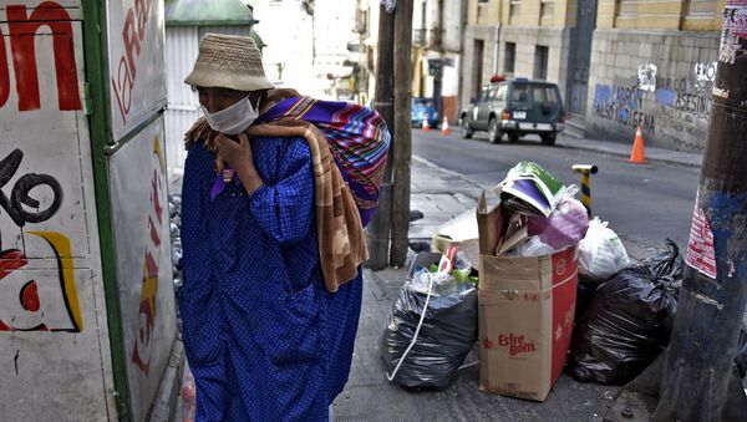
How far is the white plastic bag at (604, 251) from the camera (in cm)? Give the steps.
Edge pixels: (597, 216), (597, 279)
Physical size ≈ 35.6 cm
Size in the image = 279 - 216 = 63 px
Focal length ≈ 720 px
Distance = focal length × physical size / size in the image = 720 × 35.6 / 63 = 406.9 cm
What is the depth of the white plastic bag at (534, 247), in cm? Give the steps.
Edge pixels: (513, 252), (554, 250)
Physical size ≈ 20.4 cm
Size in the image = √((554 - 513)² + (252 - 250)²) = 41 px
Distance = focal length × physical size / size in the image = 720 × 20.4 / 41 = 358.2 cm
